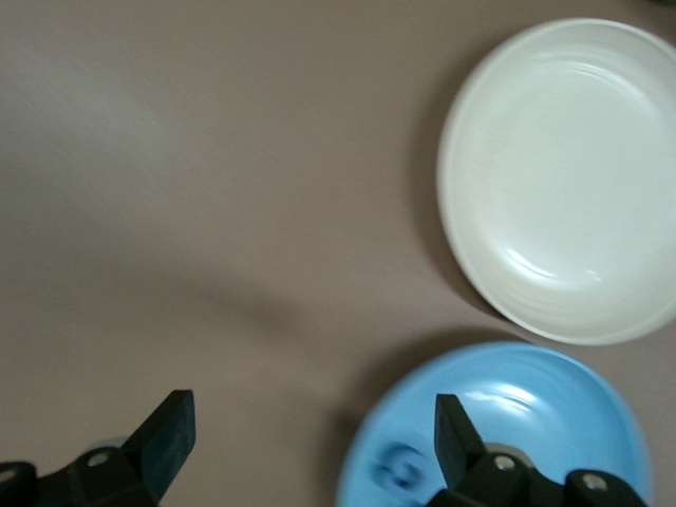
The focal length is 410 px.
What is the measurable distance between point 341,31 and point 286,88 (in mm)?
51

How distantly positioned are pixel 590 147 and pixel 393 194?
14.5 centimetres

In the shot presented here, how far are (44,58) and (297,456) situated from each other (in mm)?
275

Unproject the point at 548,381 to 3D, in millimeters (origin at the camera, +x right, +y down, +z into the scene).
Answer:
(137, 82, 269)

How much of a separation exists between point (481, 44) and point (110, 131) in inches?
9.41

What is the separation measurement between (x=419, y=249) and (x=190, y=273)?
0.143m

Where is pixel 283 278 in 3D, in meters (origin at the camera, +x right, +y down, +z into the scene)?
(-0.035, 0.013, 0.252)

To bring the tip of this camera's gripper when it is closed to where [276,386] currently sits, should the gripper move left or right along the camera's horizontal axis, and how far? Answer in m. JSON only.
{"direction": "left", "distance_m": 0.030}

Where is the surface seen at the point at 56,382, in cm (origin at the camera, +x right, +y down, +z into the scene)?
(-16.3, 7.1, 23.2)

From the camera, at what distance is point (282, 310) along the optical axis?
25.3 cm

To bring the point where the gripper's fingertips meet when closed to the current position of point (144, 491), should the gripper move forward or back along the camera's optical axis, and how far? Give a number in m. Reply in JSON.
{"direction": "back", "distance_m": 0.079}

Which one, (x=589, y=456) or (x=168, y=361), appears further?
(x=589, y=456)

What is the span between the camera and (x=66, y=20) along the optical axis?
228 millimetres

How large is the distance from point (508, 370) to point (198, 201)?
0.736 ft

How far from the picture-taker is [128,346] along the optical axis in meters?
0.238

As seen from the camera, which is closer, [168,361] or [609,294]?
[168,361]

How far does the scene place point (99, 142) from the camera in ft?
0.763

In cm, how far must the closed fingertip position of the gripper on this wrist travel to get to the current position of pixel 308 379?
9.4

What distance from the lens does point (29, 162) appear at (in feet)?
0.744

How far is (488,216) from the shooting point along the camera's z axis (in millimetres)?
269

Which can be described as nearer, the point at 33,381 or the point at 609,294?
the point at 33,381

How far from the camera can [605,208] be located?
283 mm

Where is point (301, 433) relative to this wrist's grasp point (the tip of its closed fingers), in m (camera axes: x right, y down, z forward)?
(-0.015, 0.048, 0.092)

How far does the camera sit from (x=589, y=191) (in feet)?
0.923

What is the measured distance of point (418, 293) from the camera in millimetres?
267
